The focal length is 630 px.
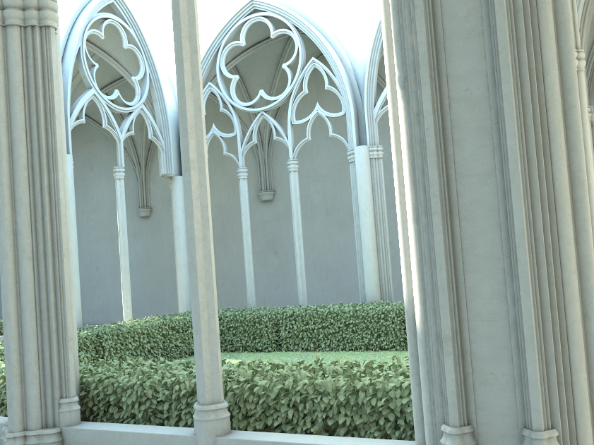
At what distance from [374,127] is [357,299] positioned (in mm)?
6049

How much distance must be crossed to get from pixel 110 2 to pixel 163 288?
980 cm

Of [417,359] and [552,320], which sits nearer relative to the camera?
[552,320]

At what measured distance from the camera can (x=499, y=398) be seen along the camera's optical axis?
3.26 meters

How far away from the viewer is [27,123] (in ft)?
16.5

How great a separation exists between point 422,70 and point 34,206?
3282 mm

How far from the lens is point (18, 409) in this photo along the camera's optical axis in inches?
189

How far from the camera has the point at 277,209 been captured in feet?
60.6

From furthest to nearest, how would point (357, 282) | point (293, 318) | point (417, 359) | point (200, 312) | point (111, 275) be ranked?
point (111, 275), point (357, 282), point (293, 318), point (200, 312), point (417, 359)

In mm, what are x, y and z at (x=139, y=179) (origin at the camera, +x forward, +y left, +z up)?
(20532, 5167, 1410)

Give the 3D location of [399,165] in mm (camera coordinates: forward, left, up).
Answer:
(3763, -612, 341)

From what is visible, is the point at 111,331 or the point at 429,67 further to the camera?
the point at 111,331

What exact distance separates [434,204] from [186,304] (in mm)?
11675

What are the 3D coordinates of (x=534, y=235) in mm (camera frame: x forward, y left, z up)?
(3211, -1210, -69)

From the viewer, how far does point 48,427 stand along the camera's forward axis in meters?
4.88

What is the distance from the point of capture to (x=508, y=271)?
326cm

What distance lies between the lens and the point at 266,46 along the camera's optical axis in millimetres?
16812

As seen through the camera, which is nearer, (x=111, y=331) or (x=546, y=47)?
(x=546, y=47)

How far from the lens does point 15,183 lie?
4.98 m

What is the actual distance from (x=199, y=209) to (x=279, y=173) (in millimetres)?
14150

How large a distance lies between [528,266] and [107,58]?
13.2 meters

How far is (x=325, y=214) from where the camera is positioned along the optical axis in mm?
17777

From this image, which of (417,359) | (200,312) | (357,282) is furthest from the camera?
(357,282)
